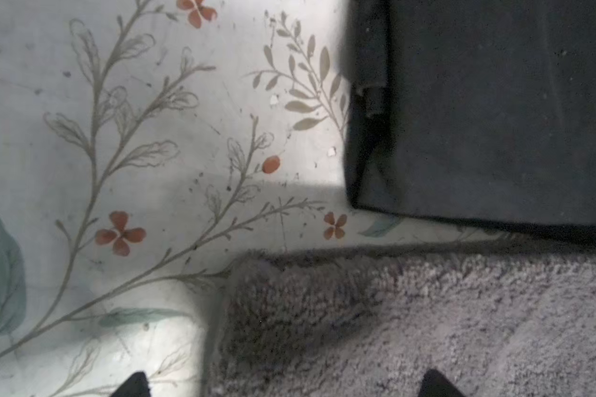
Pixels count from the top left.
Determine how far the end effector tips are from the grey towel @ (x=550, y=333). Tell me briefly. About 138 millimetres straight-line.
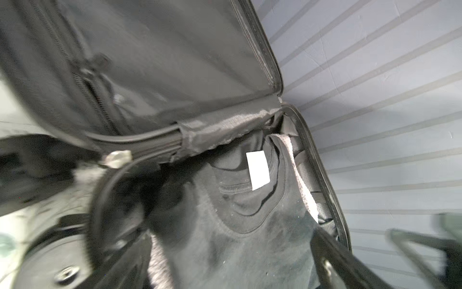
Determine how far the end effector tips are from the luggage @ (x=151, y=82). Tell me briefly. About 150 millimetres straight-line.
